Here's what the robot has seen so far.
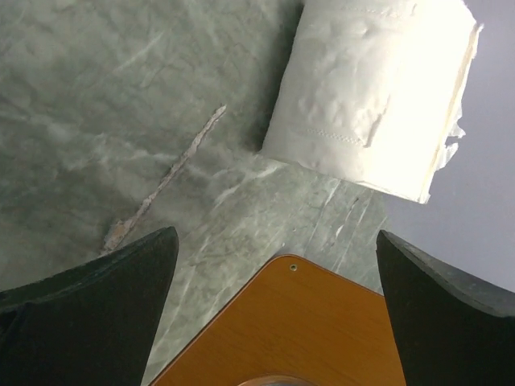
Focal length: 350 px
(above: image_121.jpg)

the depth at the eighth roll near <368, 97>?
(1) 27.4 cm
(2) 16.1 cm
2
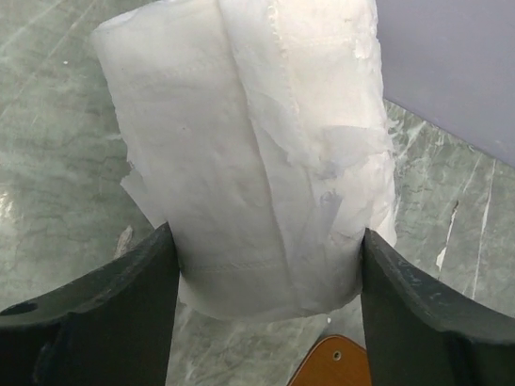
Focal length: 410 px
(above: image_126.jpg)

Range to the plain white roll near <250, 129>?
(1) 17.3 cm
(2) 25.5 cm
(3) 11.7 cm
3
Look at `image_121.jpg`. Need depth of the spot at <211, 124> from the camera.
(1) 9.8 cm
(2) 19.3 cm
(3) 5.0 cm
2
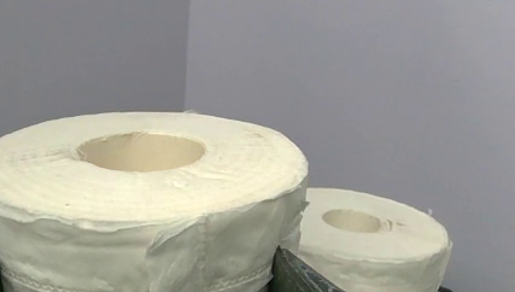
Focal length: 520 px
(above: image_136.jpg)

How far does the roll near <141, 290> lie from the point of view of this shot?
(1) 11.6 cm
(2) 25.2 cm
1
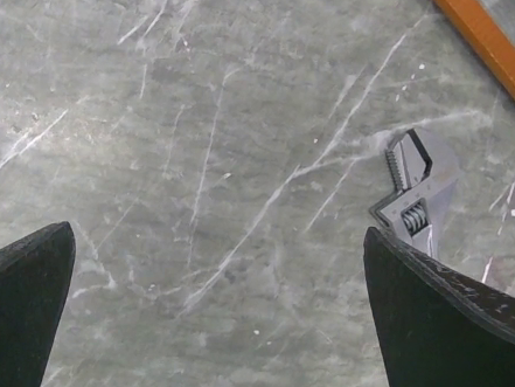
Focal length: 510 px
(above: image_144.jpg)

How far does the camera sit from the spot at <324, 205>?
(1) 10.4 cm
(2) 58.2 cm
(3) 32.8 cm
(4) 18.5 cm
3
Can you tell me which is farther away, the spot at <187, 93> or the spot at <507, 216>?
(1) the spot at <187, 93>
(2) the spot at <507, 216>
2
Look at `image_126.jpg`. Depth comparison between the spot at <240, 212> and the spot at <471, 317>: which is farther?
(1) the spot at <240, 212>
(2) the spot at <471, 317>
1
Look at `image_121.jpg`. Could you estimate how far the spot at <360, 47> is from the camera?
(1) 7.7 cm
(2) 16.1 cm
2
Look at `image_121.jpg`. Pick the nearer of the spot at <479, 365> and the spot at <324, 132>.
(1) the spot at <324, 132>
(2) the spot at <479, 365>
2
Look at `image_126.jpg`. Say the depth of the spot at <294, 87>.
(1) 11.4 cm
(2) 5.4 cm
1
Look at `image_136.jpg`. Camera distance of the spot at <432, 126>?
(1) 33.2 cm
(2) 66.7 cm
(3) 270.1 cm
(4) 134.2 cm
2
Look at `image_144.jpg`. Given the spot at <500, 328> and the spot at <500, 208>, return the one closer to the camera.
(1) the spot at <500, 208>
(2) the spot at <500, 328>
2
